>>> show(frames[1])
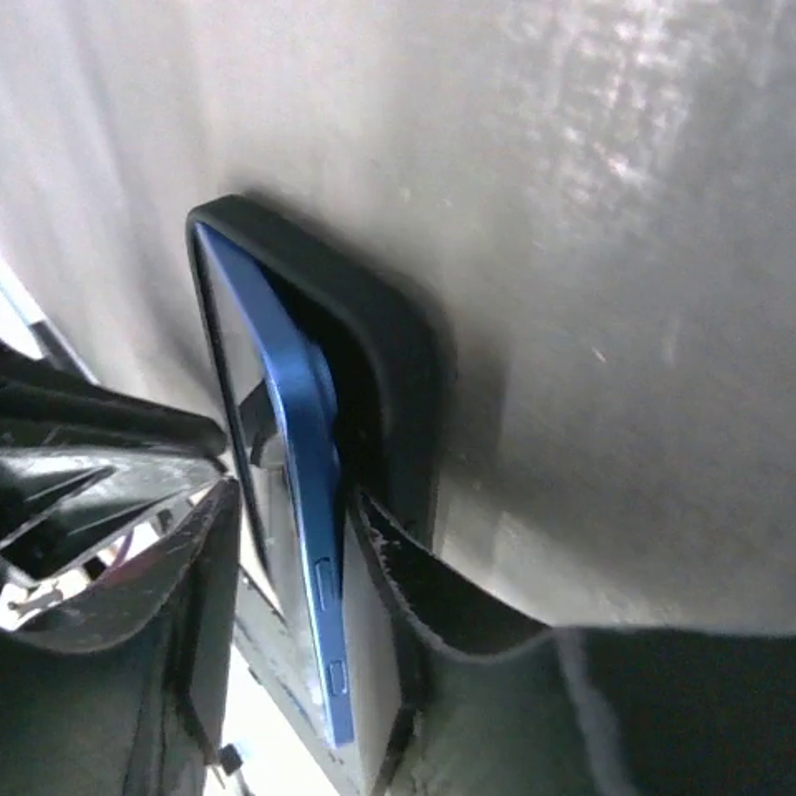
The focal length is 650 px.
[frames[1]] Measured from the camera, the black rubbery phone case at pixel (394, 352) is 11.1 centimeters away.
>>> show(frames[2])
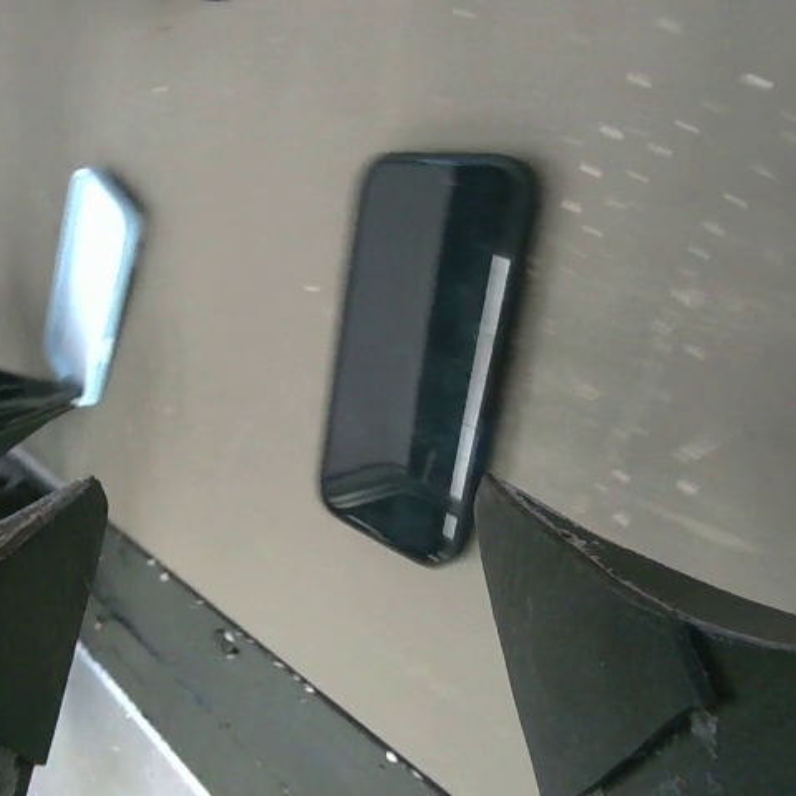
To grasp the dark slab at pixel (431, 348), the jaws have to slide right.
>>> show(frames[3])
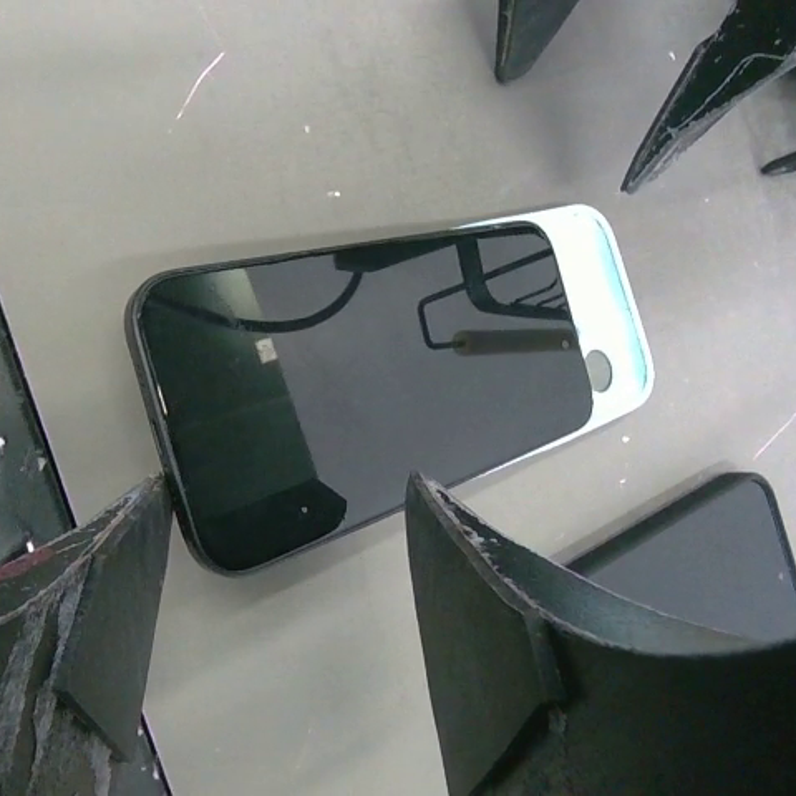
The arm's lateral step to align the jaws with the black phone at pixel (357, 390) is 1.9 centimeters right.
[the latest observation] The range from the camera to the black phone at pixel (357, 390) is 18.9 centimeters.
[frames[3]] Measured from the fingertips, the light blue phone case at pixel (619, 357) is 15.9 centimeters away.
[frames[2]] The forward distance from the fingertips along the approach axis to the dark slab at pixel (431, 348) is 8.8 centimeters.
